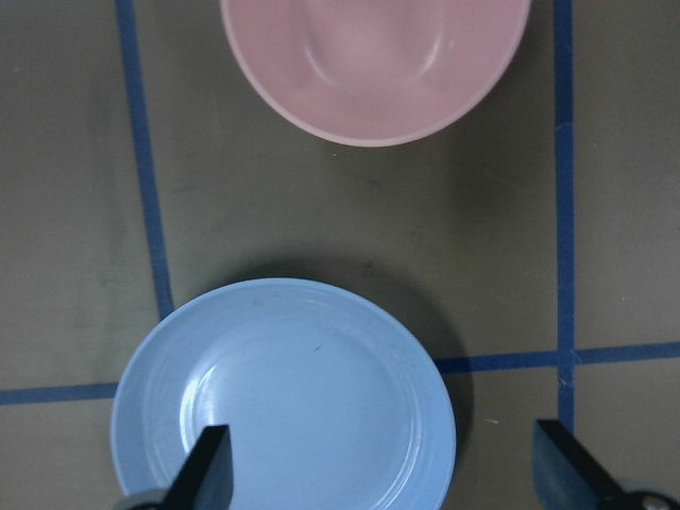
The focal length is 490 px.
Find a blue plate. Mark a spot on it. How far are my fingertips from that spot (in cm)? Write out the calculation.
Where the fingertips would meet: pixel (378, 432), depth: about 16.0 cm
Blue plate: pixel (285, 394), depth: about 30.4 cm
Forward = object depth - fingertip depth = 30.4 - 16.0 = 14.4 cm
Right of the fingertips: about -4.7 cm
Down from the fingertips: about 2.8 cm
Straight-line distance = sqrt(forward^2 + right^2 + down^2) = sqrt(14.4^2 + (-4.7)^2 + 2.8^2) = 15.4 cm
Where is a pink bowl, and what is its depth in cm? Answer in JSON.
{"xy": [372, 64], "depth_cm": 27.0}
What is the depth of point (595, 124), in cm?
27.8
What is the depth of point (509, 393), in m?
0.30
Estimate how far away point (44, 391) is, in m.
0.31
